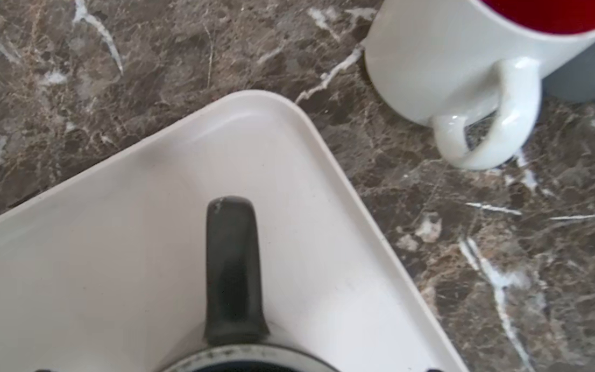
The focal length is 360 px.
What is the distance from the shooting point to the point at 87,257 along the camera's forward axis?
165 mm

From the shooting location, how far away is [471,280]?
207 millimetres

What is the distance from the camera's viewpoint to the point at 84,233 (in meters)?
0.167

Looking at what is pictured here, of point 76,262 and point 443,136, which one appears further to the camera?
point 443,136

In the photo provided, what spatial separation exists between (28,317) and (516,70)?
23.5 centimetres

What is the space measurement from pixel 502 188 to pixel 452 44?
9.7cm

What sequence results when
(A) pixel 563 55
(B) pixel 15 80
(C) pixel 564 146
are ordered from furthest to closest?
(C) pixel 564 146, (B) pixel 15 80, (A) pixel 563 55

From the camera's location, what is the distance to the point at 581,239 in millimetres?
226

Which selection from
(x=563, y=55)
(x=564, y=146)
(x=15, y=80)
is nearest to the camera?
(x=563, y=55)

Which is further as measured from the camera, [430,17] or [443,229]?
[443,229]

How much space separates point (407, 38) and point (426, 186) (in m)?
0.077

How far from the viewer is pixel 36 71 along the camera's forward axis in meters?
0.188

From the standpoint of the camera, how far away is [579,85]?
22.9 cm

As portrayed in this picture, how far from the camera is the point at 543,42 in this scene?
150 mm

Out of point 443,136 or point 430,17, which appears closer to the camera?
point 430,17

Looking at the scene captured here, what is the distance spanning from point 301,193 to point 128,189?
9.2cm

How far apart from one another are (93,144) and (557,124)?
0.890ft

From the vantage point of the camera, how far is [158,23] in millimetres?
211

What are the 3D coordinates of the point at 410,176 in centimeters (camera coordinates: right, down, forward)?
(6.1, -0.5, 21.7)

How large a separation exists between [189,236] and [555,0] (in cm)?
20.7

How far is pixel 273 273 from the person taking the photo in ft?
0.602

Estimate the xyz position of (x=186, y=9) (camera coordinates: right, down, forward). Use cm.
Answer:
(-7.0, -10.2, 21.7)

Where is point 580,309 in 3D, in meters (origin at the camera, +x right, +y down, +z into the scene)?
(0.144, 0.060, 0.215)
